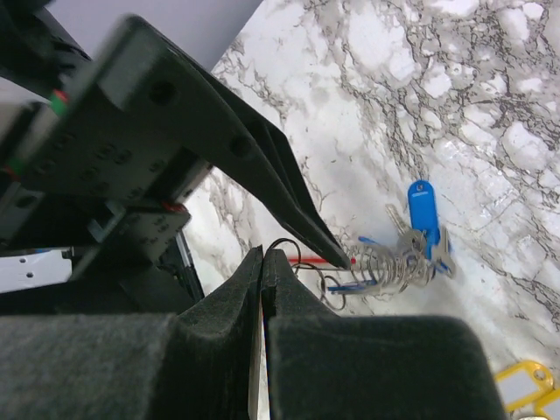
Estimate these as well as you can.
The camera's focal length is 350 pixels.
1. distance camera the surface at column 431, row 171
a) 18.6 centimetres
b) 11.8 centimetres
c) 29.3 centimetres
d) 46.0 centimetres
c)
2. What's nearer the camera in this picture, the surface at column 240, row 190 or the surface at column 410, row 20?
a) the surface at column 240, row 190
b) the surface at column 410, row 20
b)
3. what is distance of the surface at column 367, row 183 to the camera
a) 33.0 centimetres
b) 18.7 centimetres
a)
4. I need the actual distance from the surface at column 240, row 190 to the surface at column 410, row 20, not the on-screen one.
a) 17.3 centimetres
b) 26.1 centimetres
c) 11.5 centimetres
b)
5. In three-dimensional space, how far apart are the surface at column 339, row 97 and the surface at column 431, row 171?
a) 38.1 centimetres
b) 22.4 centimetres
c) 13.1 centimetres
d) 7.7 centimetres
c)
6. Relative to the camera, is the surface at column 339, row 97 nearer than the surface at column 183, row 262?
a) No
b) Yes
b)
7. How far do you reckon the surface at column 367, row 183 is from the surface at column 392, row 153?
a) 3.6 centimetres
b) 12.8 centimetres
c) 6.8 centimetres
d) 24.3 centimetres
a)
